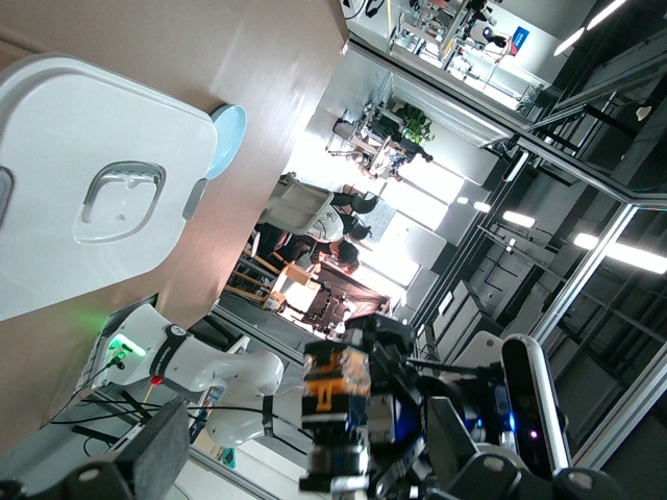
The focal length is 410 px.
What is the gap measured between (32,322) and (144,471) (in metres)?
0.699

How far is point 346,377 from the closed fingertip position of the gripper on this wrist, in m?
0.110

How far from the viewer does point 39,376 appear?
75.1 centimetres

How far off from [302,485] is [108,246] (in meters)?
0.354

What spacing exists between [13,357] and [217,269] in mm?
832

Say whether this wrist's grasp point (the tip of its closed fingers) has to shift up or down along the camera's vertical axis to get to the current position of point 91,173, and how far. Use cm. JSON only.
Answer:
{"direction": "up", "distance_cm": 13.8}

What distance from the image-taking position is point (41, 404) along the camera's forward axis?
0.812m

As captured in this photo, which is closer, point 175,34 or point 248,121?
point 175,34

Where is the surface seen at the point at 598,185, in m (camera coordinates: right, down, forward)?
(0.926, -0.242, 1.415)

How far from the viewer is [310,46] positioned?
1.169m

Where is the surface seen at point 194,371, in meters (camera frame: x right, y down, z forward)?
(-0.339, 0.279, 0.960)

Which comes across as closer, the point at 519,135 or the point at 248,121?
the point at 248,121

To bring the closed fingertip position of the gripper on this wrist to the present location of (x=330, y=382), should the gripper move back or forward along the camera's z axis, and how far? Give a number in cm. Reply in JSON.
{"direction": "forward", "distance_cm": 10.4}

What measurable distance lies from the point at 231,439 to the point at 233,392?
104 millimetres

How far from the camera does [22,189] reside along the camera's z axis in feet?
1.013

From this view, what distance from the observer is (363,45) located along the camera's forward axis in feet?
4.667

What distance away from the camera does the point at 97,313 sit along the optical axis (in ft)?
2.725

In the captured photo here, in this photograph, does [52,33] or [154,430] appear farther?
[52,33]

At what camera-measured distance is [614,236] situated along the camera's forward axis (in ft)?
4.684

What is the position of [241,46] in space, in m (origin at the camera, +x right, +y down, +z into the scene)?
(-0.193, -0.422, 0.813)

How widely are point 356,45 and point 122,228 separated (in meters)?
1.241

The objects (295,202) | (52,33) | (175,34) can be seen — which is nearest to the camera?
(52,33)

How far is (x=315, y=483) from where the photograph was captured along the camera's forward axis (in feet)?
0.797

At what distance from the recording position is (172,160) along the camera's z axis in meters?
0.489

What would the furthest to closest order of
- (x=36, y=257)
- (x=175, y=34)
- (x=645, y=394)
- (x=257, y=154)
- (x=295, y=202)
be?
(x=295, y=202)
(x=257, y=154)
(x=645, y=394)
(x=175, y=34)
(x=36, y=257)

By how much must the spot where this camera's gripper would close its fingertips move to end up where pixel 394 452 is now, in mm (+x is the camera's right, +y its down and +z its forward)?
(50, 73, 110)
